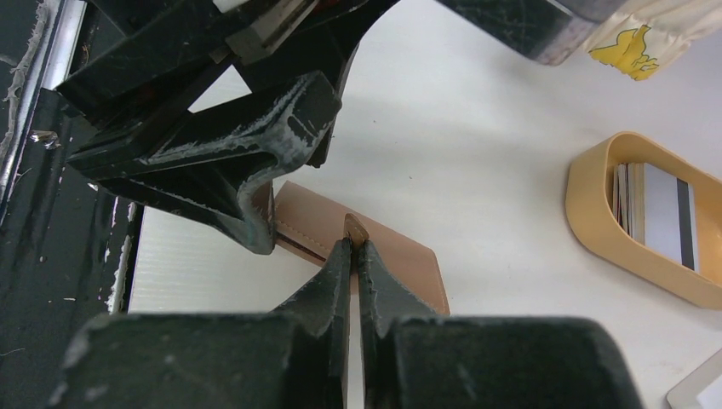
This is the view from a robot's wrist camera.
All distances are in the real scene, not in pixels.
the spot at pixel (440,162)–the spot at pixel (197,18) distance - 23.2 centimeters
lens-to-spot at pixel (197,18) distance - 7.5 centimeters
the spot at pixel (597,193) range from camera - 27.2 centimeters
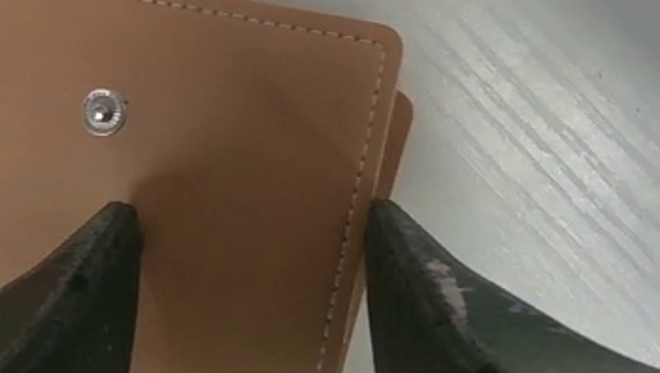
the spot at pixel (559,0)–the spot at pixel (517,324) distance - 8.1 centimeters
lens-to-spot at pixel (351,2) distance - 15.5 centimeters
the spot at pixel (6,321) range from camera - 8.9 centimeters
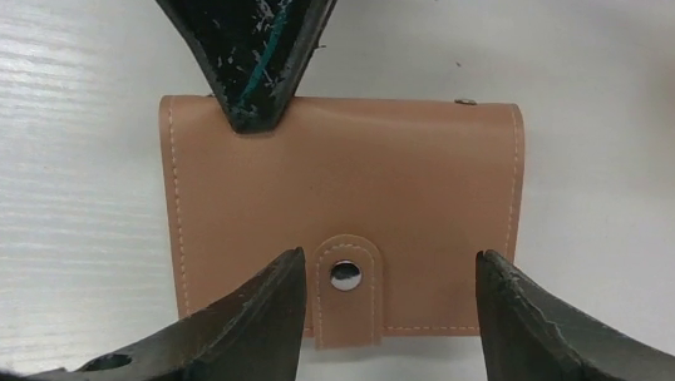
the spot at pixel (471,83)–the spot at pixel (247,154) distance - 11.5 centimeters
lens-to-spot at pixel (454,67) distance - 22.7 centimeters
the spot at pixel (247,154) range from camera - 15.7 centimeters
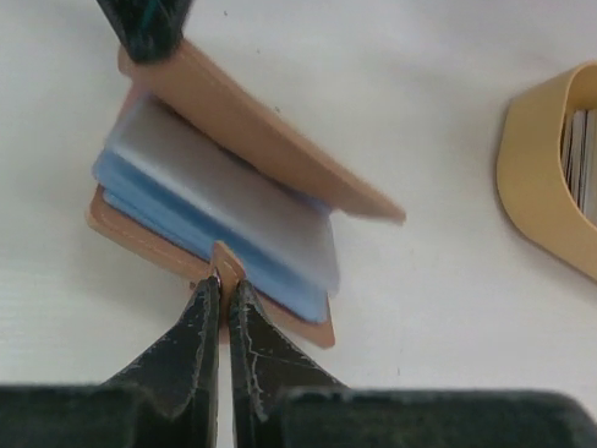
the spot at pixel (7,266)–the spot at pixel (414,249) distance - 19.1 centimeters
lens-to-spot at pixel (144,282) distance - 20.5 centimeters
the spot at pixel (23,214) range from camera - 18.5 centimeters
